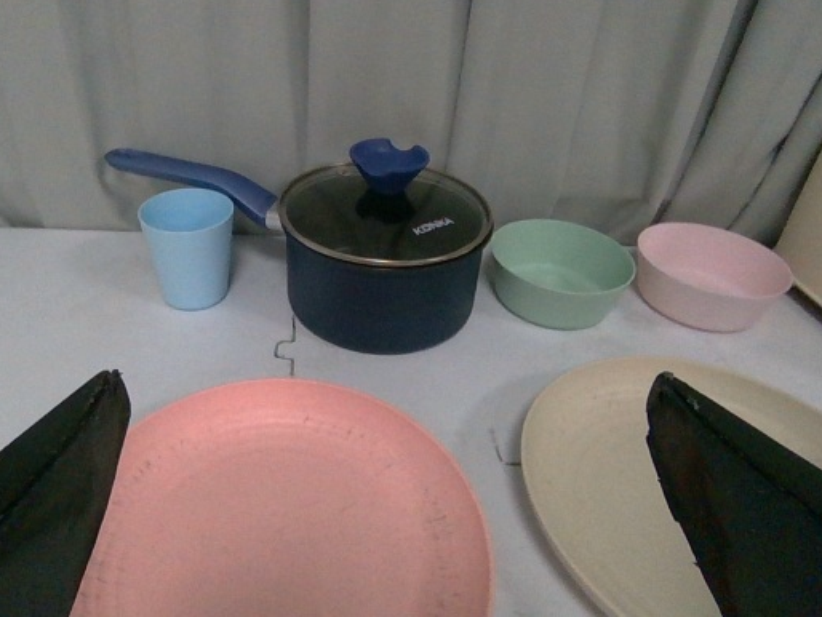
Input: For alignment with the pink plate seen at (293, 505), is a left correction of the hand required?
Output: Yes
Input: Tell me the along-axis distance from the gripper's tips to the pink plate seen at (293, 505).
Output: 174 millimeters
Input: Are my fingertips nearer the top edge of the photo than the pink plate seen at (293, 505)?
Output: Yes
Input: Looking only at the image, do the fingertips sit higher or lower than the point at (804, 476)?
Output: Higher
